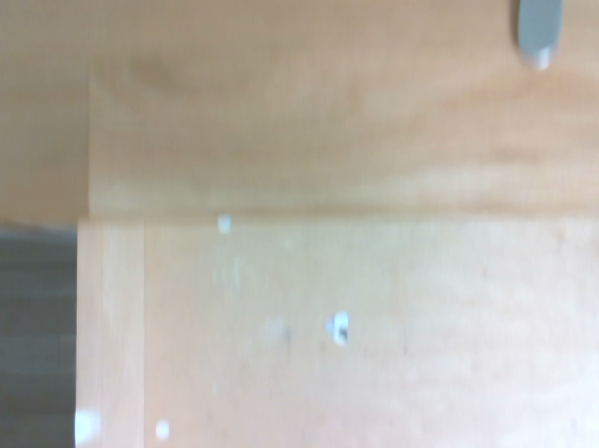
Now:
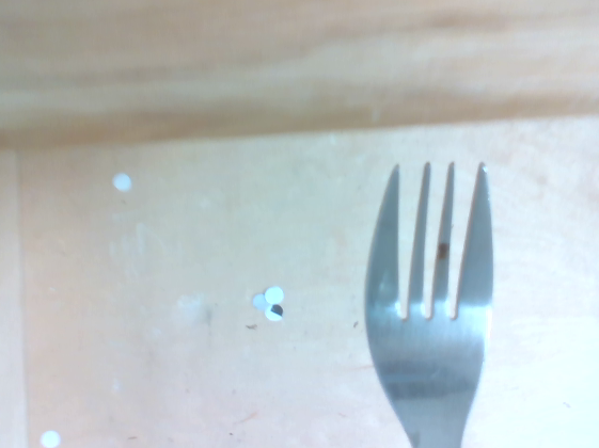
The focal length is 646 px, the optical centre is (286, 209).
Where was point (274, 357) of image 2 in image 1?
[340, 372]
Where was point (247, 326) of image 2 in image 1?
[318, 346]
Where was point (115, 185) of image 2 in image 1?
[219, 227]
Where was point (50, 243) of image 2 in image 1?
[166, 272]
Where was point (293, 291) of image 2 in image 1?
[356, 316]
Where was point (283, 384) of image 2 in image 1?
[346, 394]
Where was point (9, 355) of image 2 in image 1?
[130, 360]
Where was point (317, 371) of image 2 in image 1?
[374, 385]
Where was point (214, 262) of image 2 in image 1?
[294, 293]
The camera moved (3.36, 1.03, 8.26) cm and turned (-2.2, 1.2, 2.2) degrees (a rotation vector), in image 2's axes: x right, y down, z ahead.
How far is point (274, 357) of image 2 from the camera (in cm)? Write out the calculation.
Same point in image 1: (340, 372)
Lens distortion: small
Corrected for the turn = (340, 372) rotated by (2.2, -1.2, -2.2) degrees = (332, 344)
Disparity in x = 332 - 274 = 58 px
Pixels from centre = 332 - 286 = 46 px
Depth = (focal length * move right - pixels from centre * move ahead) / disparity = (646 * 3.36 - 46 * 8.26) / 58 = (2170.56 - 379.96) / 58 = 1790.6 / 58 = 30.9 cm
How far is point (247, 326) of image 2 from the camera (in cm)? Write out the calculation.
Same point in image 1: (318, 346)
Lens distortion: small
Corrected for the turn = (318, 346) rotated by (2.2, -1.2, -2.2) degrees = (309, 319)
Disparity in x = 309 - 247 = 62 px
Pixels from centre = 309 - 286 = 23 px
Depth = (focal length * move right - pixels from centre * move ahead) / disparity = (646 * 3.36 - 23 * 8.26) / 62 = (2170.56 - 189.98) / 62 = 1980.58 / 62 = 31.9 cm
